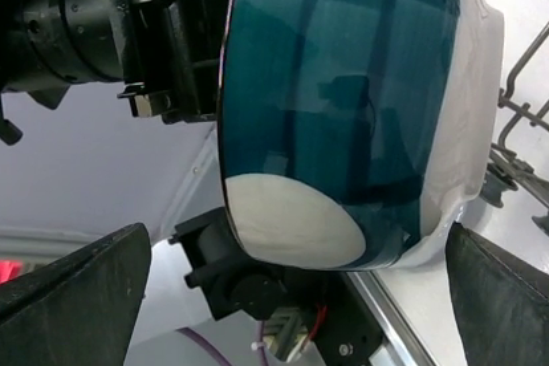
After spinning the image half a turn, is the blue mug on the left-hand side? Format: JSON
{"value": "yes"}
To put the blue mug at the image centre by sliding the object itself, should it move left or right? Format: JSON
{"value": "left"}
